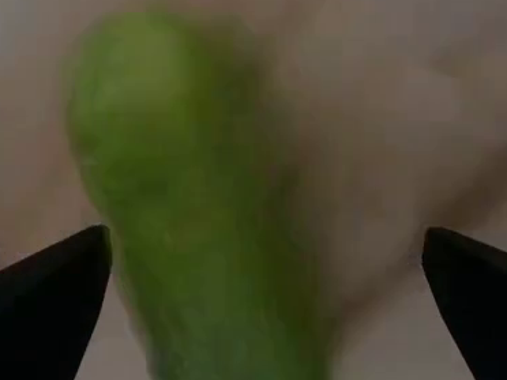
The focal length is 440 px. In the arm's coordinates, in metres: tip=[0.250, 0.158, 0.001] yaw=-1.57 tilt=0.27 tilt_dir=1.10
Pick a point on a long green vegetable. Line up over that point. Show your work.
Long green vegetable: pixel (192, 239)
Spot straight below the gripper: (279, 243)
Error right in the picture: about -0.021 m
Error up in the picture: about 0.002 m
Picture right, in the arm's axes = (cos(yaw), sin(yaw)) = (cos(-1.57), sin(-1.57)) = (0.001, -1.000)
Picture up, in the arm's axes = (-sin(yaw), cos(yaw)) = (1.000, 0.001)
Move = error right * picture right + error up * picture up = -0.021 * (0.001, -1.000) + 0.002 * (1.000, 0.001) = (0.002, 0.021) m
New position = tip + move = (0.250, 0.158) + (0.002, 0.021) = (0.252, 0.179) m
Length of the move = sqrt(0.002^2 + 0.021^2) = 0.021 m
Already lined up (within 0.02 m)? 0.021 >= 0.02, so no
